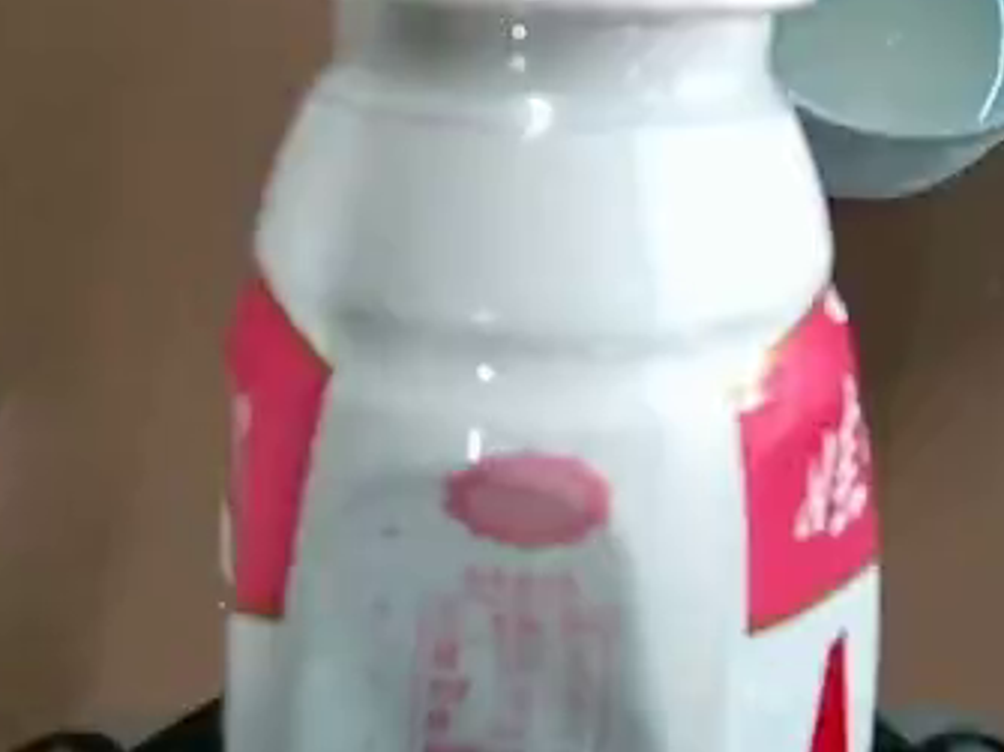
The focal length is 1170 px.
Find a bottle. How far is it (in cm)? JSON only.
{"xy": [546, 414], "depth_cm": 7.6}
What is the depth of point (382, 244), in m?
0.078
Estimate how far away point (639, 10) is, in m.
0.075
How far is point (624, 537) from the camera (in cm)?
7.7
